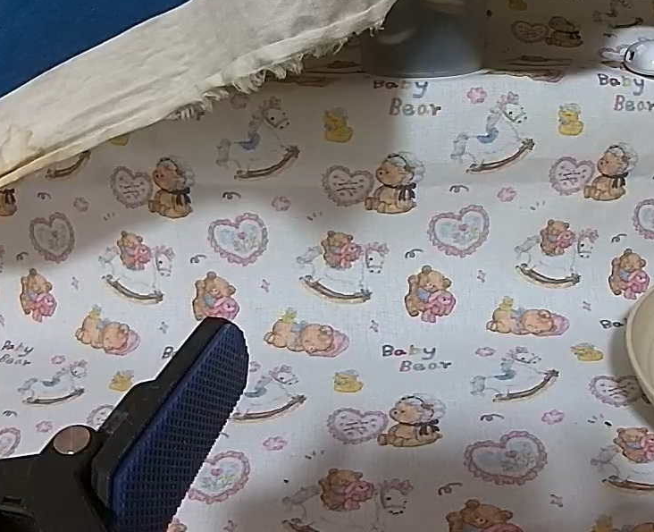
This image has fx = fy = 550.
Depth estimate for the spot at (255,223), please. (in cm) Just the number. 32.5
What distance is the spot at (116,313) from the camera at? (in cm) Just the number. 34.4
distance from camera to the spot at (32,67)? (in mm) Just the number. 237
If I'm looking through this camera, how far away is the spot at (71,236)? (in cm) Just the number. 33.5
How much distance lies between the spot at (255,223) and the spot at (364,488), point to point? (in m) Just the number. 0.166
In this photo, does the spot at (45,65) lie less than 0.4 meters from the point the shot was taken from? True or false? True.
